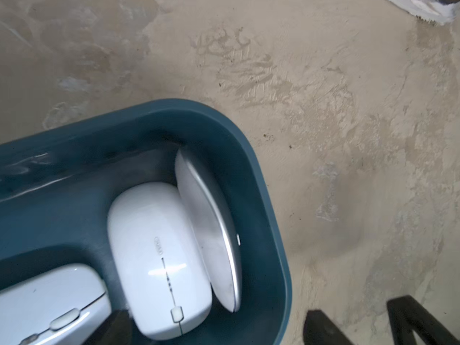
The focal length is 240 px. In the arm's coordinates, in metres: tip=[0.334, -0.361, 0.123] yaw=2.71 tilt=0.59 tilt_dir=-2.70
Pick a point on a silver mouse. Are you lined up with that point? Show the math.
Silver mouse: at (210, 232)
Where the gripper would land: (180, 264)
Gap right in the picture ≈ 0.016 m
Gap up in the picture ≈ 0.021 m
Picture right, in the arm's axes = (cos(yaw), sin(yaw)) = (cos(2.71), sin(2.71)) = (-0.908, 0.418)
Picture up, in the arm's axes = (-sin(yaw), cos(yaw)) = (-0.418, -0.908)
Move = gap right * picture right + gap up * picture up = 0.016 * (-0.908, 0.418) + 0.021 * (-0.418, -0.908) = (-0.023, -0.012) m
Goal = tip + move = (0.334, -0.361) + (-0.023, -0.012) = (0.311, -0.373) m
Distance to move = sqrt((-0.023)^2 + (-0.012)^2) = 0.026 m
Lined up (within 0.02 m)? 0.026 >= 0.02, so no
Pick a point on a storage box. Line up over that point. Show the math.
Storage box: at (34, 197)
Where the gripper would land: (180, 264)
Gap right in the picture ≈ -0.083 m
Gap up in the picture ≈ 0.041 m
Picture right, in the arm's axes = (cos(yaw), sin(yaw)) = (cos(2.71), sin(2.71)) = (-0.908, 0.418)
Picture up, in the arm's axes = (-sin(yaw), cos(yaw)) = (-0.418, -0.908)
Move = gap right * picture right + gap up * picture up = -0.083 * (-0.908, 0.418) + 0.041 * (-0.418, -0.908) = (0.058, -0.072) m
Goal = tip + move = (0.334, -0.361) + (0.058, -0.072) = (0.392, -0.433) m
Distance to move = sqrt(0.058^2 + (-0.072)^2) = 0.092 m
Lined up already (within 0.02 m)? 0.092 >= 0.02, so no
